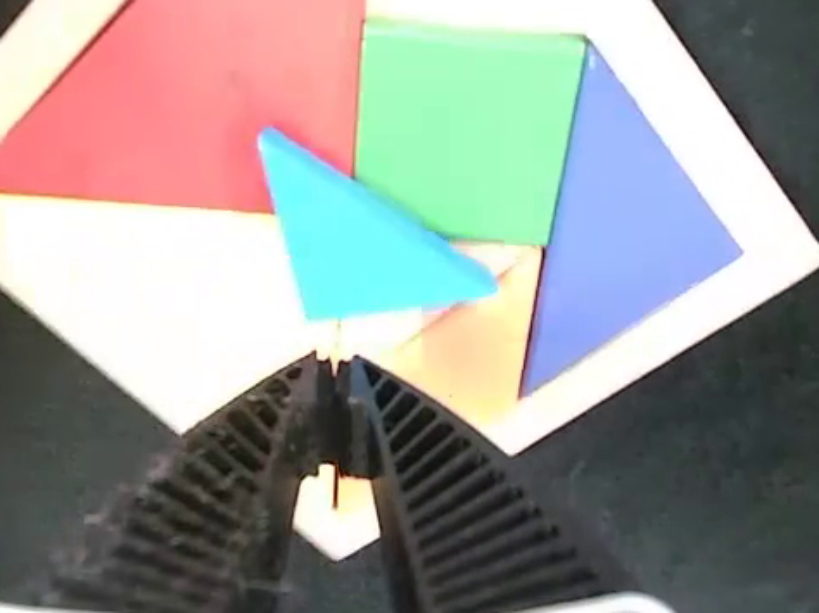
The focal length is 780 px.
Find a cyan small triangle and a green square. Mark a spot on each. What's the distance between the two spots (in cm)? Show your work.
Cyan small triangle: pixel (353, 237), depth: about 13.5 cm
Green square: pixel (467, 133), depth: about 13.3 cm
Difference across the image: about 2.6 cm
Depth difference = 13.5 - 13.3 = 0.2 cm
Distance = sqrt(difference across the image^2 + depth difference^2) = sqrt(2.6^2 + 0.2^2) = 2.6 cm
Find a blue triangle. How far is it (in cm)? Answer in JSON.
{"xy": [619, 237], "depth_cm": 14.3}
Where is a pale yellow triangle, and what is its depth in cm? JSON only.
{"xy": [152, 289], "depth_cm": 15.2}
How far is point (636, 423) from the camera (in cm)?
17.0
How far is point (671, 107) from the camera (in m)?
0.133
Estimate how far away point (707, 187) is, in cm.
13.9
